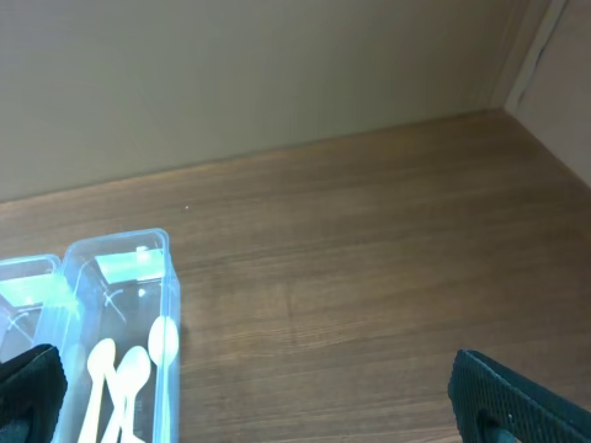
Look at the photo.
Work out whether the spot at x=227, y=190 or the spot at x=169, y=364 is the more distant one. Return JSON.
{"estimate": "spot at x=227, y=190"}

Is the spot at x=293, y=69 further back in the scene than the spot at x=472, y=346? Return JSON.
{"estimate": true}

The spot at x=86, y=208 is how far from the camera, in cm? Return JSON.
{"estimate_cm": 65.6}

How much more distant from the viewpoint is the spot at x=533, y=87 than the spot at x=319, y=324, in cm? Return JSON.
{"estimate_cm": 21.1}

